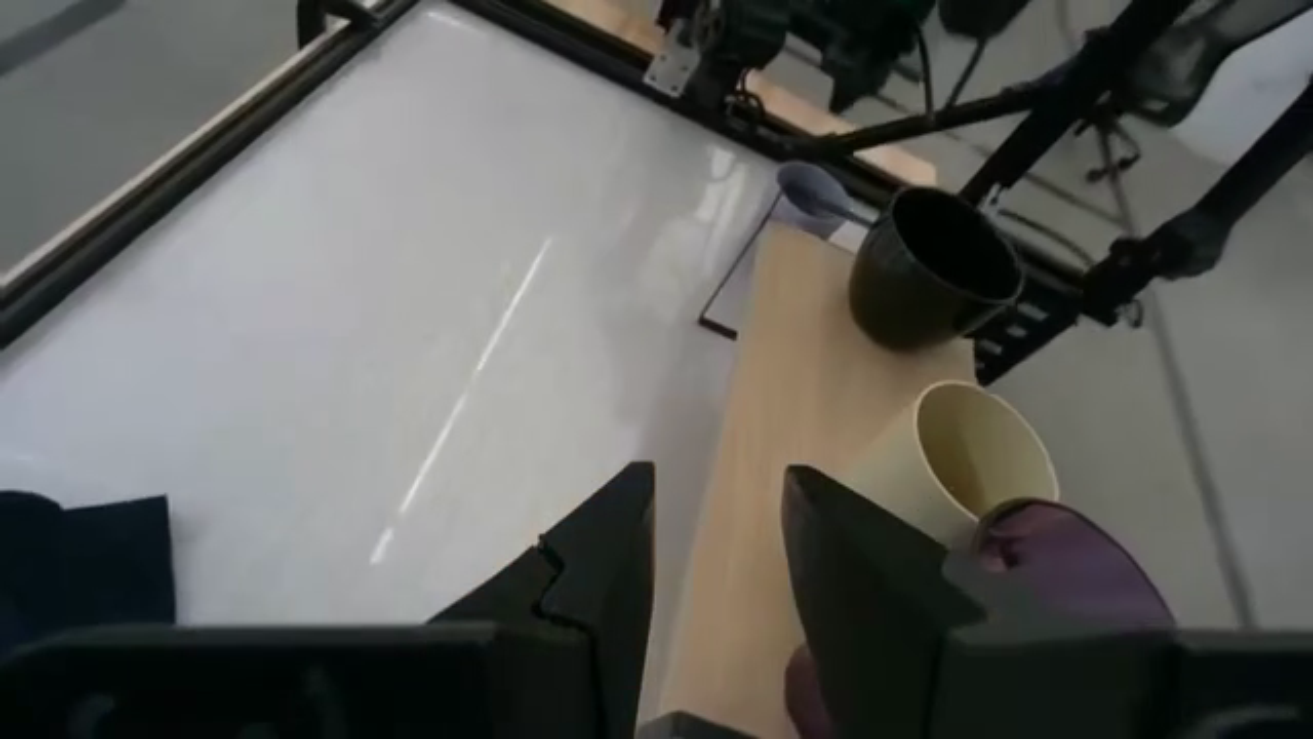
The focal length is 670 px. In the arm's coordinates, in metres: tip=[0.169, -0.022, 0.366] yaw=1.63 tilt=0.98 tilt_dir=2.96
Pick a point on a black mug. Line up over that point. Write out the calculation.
Black mug: at (913, 269)
Where the gripper would land: (473, 732)
Gap right in the image ≈ 0.216 m
Gap up in the image ≈ 0.252 m
Image right, in the arm's axes = (cos(yaw), sin(yaw)) = (cos(1.63), sin(1.63)) = (-0.059, 0.998)
Image up, in the arm's axes = (-sin(yaw), cos(yaw)) = (-0.998, -0.059)
Move = gap right × image right + gap up × image up = 0.216 × (-0.059, 0.998) + 0.252 × (-0.998, -0.059) = (-0.264, 0.201) m
Goal = tip + move = (0.169, -0.022) + (-0.264, 0.201) = (-0.095, 0.179) m
Distance to move = √((-0.264)² + 0.201²) = 0.332 m
Already lined up (within 0.02 m)? 0.332 ≥ 0.02, so no
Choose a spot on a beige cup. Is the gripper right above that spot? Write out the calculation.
Beige cup: at (955, 460)
Where the gripper would land: (473, 732)
Gap right in the image ≈ 0.186 m
Gap up in the image ≈ 0.099 m
Image right, in the arm's axes = (cos(yaw), sin(yaw)) = (cos(1.63), sin(1.63)) = (-0.059, 0.998)
Image up, in the arm's axes = (-sin(yaw), cos(yaw)) = (-0.998, -0.059)
Move = gap right × image right + gap up × image up = 0.186 × (-0.059, 0.998) + 0.099 × (-0.998, -0.059) = (-0.110, 0.180) m
Goal = tip + move = (0.169, -0.022) + (-0.110, 0.180) = (0.059, 0.158) m
Distance to move = √((-0.110)² + 0.180²) = 0.211 m
Lined up (within 0.02 m)? 0.211 ≥ 0.02, so no
